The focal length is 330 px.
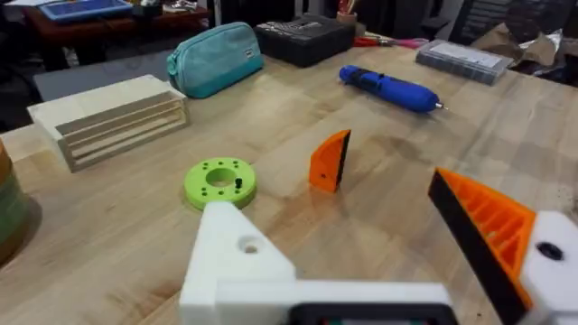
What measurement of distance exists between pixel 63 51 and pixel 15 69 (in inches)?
25.96

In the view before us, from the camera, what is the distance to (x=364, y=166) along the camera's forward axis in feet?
1.56

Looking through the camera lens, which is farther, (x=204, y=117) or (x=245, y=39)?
(x=245, y=39)

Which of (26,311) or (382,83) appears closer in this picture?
(26,311)

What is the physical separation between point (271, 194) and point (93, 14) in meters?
1.28

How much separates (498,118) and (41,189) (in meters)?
0.74

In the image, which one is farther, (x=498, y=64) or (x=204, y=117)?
(x=498, y=64)

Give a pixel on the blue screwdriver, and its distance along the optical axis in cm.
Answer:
[390,87], 62.1 cm

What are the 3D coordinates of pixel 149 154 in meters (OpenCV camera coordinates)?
(-0.196, -0.016, 0.472)

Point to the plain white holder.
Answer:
[237, 257]

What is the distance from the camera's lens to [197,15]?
1.51 meters

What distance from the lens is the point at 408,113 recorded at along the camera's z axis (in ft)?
2.01

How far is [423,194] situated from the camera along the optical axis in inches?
17.08

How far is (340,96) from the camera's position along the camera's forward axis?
0.65 metres

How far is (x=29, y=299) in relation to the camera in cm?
29.4

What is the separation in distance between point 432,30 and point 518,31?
1.294 feet

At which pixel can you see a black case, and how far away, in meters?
(302, 39), 0.737 meters

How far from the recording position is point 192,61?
58.7 centimetres

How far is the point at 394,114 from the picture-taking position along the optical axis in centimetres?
60.6

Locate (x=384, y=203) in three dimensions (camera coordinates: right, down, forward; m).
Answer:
(0.124, 0.048, 0.416)
